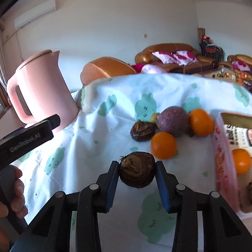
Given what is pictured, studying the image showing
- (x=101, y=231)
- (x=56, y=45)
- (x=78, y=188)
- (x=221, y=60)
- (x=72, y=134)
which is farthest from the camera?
(x=221, y=60)

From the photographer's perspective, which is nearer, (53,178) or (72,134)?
(53,178)

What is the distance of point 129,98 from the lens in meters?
0.254

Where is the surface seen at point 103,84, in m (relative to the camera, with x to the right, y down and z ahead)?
(-0.060, -0.109, 0.299)

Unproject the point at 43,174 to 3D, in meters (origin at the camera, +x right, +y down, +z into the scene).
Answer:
(-0.162, 0.089, 0.174)

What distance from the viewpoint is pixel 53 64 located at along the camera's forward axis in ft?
0.770

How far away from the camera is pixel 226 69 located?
136.3cm

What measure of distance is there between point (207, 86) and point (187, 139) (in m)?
0.117

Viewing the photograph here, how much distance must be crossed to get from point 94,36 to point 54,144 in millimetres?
2314

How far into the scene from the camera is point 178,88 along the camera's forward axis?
21.0 cm

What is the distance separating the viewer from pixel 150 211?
103 millimetres

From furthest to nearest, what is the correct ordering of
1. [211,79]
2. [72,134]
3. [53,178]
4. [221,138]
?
[72,134] → [211,79] → [53,178] → [221,138]

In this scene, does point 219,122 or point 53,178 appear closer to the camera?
point 219,122

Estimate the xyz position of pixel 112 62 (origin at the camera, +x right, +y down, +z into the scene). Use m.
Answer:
(-0.148, -0.647, 1.092)

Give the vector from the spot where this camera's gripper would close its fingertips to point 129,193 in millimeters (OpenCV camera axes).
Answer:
(-9, 37, 2)

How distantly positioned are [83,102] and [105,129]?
15.3cm

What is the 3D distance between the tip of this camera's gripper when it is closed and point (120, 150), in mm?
67

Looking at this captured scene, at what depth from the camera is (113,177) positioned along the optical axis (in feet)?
0.297

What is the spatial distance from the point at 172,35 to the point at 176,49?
556 millimetres

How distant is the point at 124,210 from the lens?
11.2 centimetres

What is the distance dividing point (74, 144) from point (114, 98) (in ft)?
0.455

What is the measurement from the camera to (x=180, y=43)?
2372 mm

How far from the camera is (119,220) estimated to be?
0.333 feet

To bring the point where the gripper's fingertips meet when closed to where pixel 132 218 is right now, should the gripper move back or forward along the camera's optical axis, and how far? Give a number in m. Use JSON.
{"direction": "back", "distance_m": 0.025}

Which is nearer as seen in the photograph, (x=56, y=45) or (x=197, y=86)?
(x=197, y=86)

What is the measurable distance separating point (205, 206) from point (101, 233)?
11.3cm

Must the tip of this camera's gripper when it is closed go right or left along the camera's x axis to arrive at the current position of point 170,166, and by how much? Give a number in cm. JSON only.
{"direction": "right", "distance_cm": 4.6}
